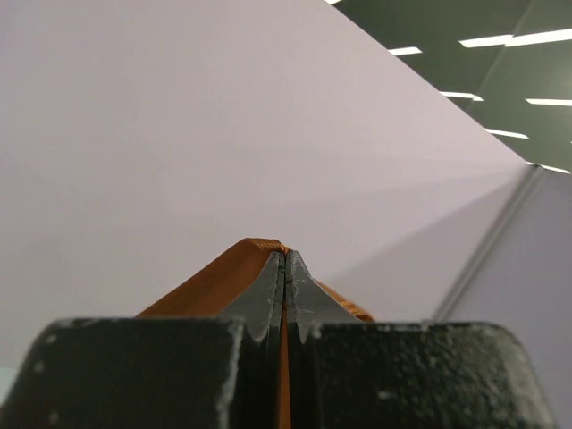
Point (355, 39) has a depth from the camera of 667 mm.
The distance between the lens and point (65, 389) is 28 mm.
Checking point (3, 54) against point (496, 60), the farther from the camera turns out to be point (496, 60).
